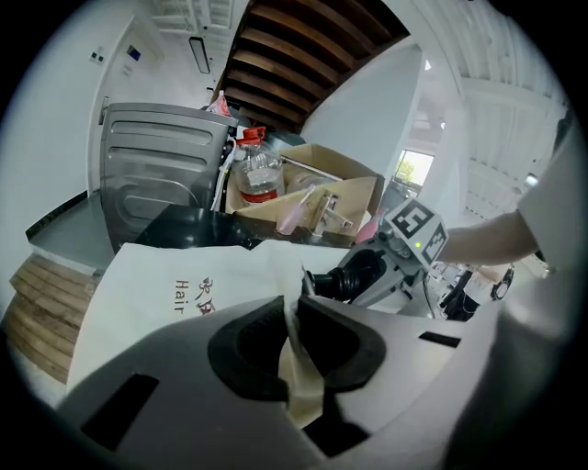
The z-distance from the camera to pixel (368, 246) is 0.234 m.
Measured from the camera, pixel (274, 165) is 0.611 m away.
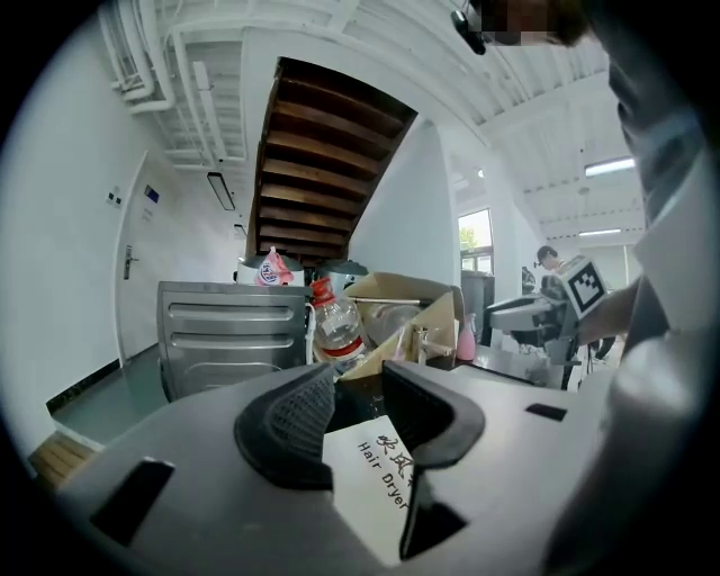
The z-distance from the camera to pixel (430, 316) is 0.622 m.
Measured from the camera, pixel (206, 264) is 2.552 m away.
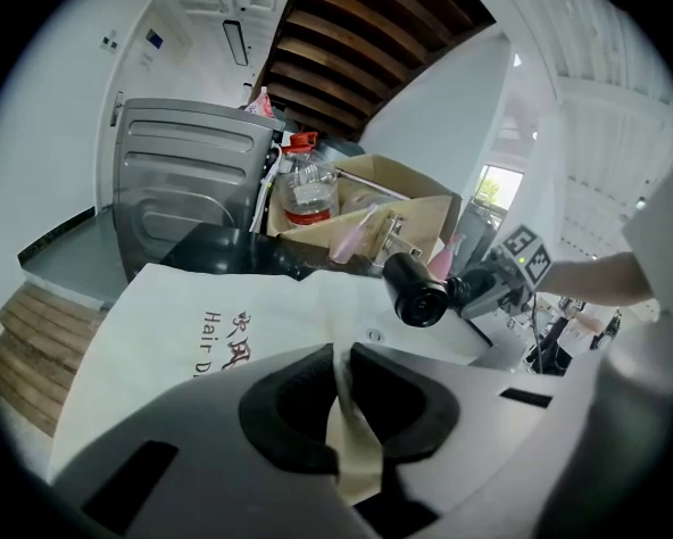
The z-distance from the camera to pixel (268, 150) is 0.410 m.
Measured from the camera, pixel (429, 300) is 0.193 m away.
